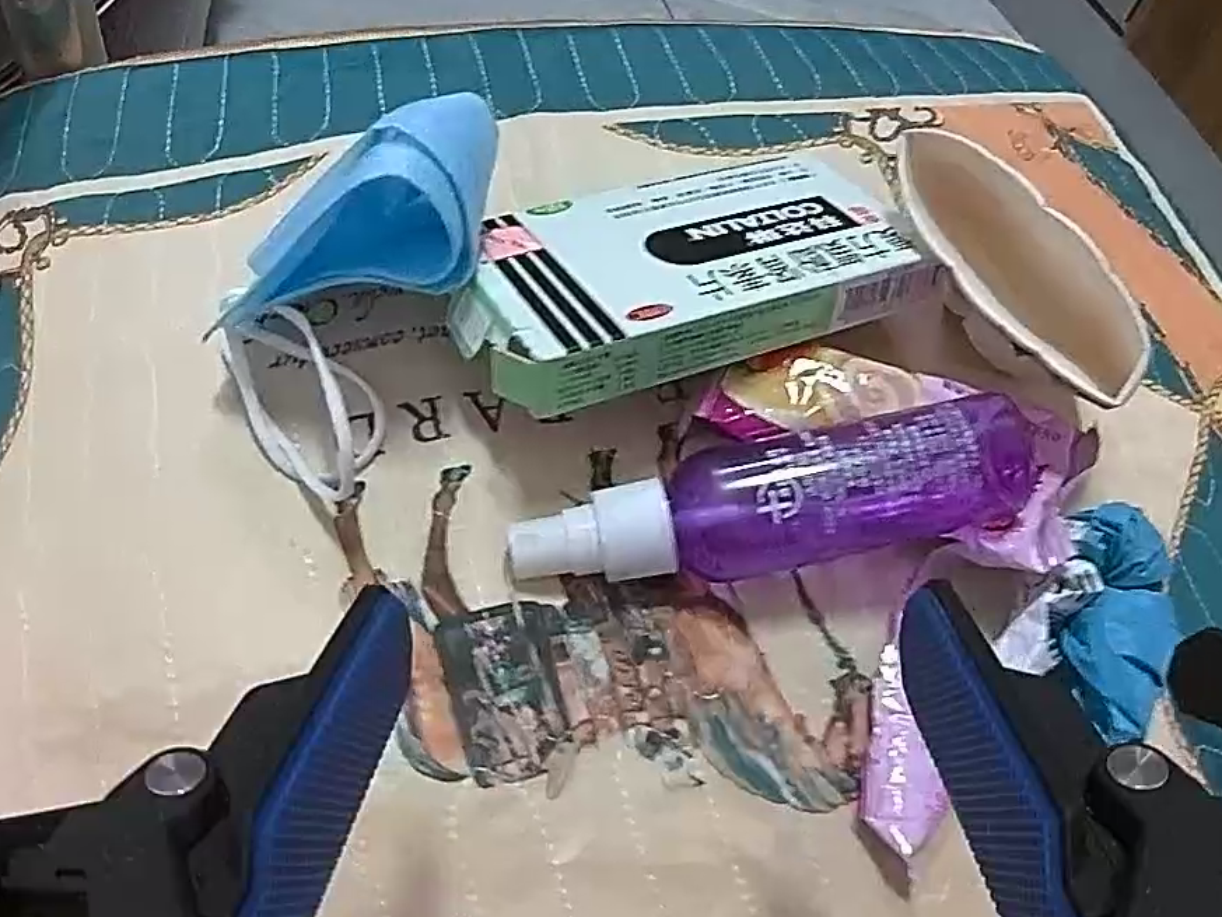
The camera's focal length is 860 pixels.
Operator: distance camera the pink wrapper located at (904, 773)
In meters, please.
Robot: Around 0.177 m.
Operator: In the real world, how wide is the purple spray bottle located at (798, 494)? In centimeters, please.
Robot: Around 3.0 cm across.
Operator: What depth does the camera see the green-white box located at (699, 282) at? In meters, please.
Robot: The depth is 0.212 m.
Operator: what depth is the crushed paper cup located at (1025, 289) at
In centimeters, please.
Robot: Roughly 22.1 cm.
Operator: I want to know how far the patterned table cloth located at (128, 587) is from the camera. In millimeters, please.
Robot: Maybe 174 mm.
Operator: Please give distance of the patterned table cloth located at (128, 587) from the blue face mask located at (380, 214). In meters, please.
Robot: Best guess: 0.107 m.
